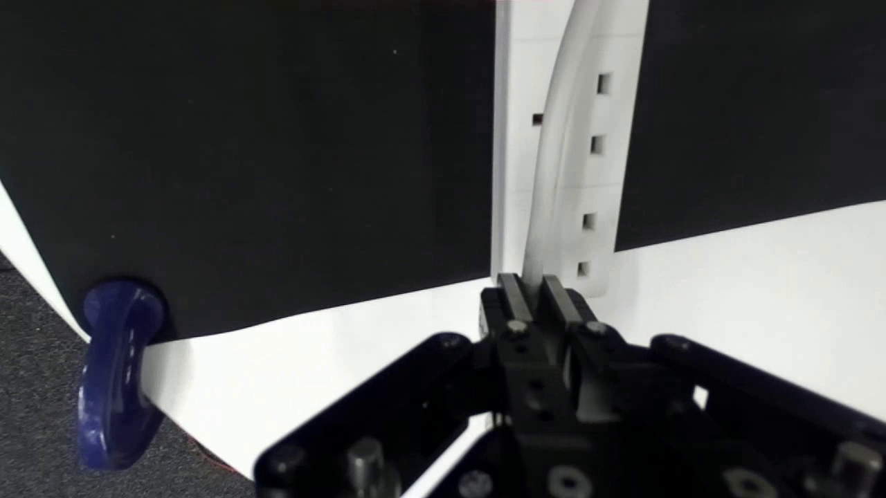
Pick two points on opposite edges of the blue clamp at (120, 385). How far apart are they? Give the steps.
Actual span ≈ 8.7 cm
Edges: (118, 469), (123, 280)
Span in the image = √((123 - 118)² + (469 - 280)²) = 189 px
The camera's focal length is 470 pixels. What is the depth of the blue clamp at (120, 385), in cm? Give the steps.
Distance from the camera = focal length · actual span / span in the image = 470 · 8.7 / 189 = 21.6 cm
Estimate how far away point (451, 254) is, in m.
0.22
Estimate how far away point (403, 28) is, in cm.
17.8
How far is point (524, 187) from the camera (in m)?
0.19
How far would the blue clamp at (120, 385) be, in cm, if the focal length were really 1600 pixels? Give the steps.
Distance from the camera = focal length · actual span / span in the image = 1600 · 8.7 / 189 = 73.7 cm
